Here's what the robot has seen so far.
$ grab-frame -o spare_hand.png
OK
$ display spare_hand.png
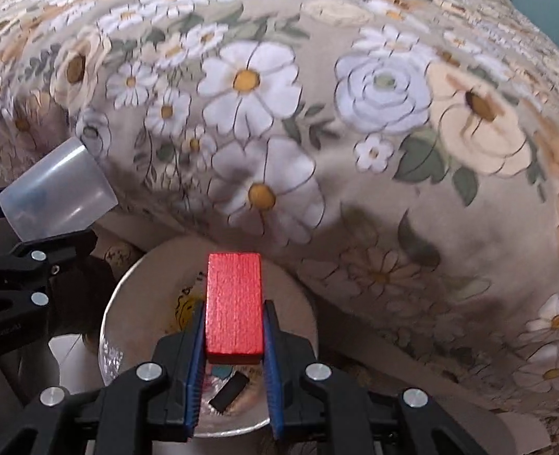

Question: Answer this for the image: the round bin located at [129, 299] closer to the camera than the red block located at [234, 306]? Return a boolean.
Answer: false

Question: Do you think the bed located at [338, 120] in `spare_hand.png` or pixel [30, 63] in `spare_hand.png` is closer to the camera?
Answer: the bed located at [338, 120] in `spare_hand.png`

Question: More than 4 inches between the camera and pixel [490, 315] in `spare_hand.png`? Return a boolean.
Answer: true

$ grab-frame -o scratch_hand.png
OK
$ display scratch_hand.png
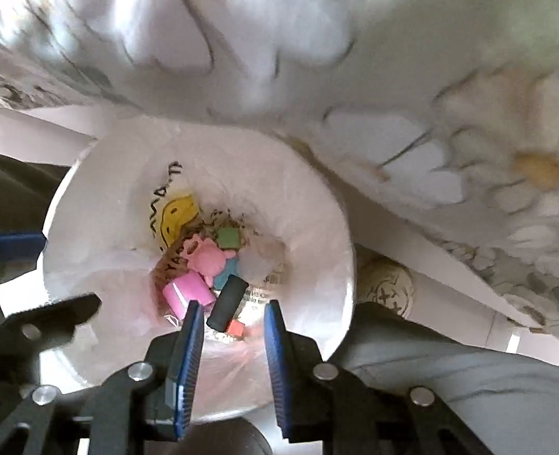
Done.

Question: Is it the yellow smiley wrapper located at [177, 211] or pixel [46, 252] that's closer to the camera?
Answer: pixel [46, 252]

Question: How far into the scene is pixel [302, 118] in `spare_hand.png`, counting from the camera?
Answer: about 7.3 inches

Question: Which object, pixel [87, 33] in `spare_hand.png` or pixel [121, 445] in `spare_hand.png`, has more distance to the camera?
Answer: pixel [87, 33] in `spare_hand.png`

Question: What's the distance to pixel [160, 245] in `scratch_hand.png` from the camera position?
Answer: about 16.2 inches

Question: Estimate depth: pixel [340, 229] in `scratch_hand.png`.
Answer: about 8.8 inches

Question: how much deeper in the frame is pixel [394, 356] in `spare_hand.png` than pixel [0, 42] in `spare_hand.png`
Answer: about 10.9 inches

